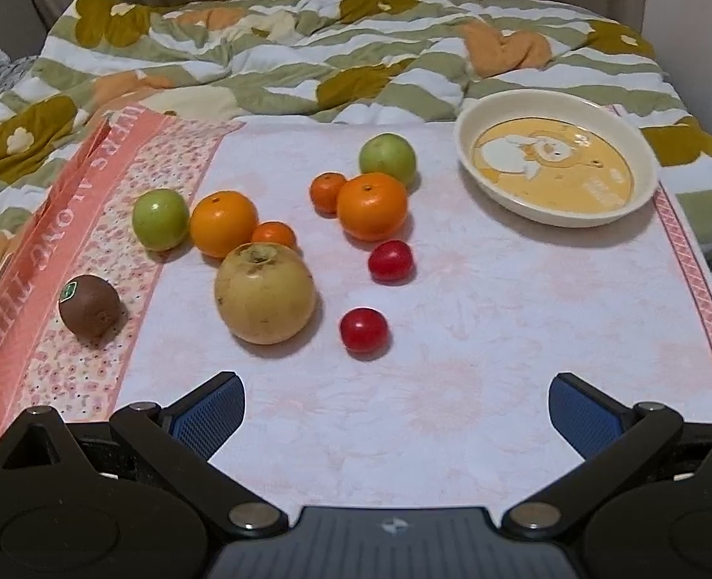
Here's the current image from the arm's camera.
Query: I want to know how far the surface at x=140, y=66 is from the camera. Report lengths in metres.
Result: The camera is 0.982 m from the surface at x=140, y=66.
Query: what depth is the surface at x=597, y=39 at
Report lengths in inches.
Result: I'd estimate 37.7 in.
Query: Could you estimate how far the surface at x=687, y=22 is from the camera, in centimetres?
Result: Its depth is about 88.5 cm.
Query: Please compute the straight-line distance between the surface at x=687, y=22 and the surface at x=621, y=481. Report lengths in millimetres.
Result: 1367 mm
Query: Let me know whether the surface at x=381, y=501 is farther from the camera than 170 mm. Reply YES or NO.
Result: YES
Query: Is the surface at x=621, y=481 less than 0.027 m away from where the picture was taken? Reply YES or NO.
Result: NO
